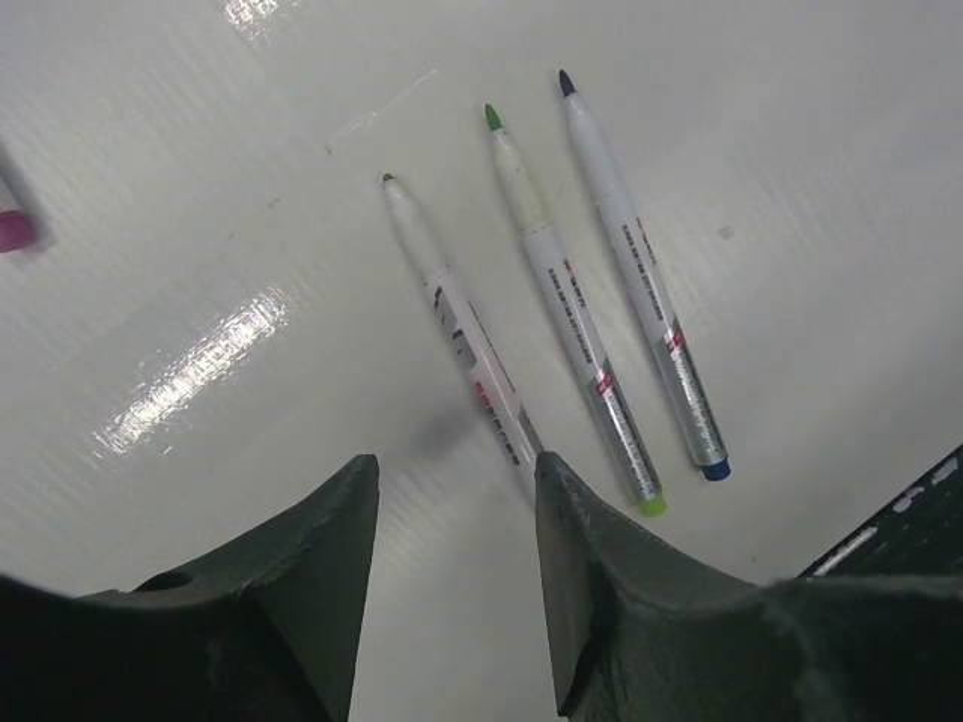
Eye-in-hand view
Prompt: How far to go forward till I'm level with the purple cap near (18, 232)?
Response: ~4.0 centimeters

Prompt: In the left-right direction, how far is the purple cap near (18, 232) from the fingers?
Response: 10.8 centimeters left

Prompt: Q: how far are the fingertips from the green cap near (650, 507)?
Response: ~7.6 centimeters

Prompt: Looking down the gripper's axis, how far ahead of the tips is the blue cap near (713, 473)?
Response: ~2.1 centimeters

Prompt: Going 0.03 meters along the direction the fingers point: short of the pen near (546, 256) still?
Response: Yes

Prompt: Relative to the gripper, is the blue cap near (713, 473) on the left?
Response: No

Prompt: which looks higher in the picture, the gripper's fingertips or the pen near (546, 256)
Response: The pen near (546, 256)

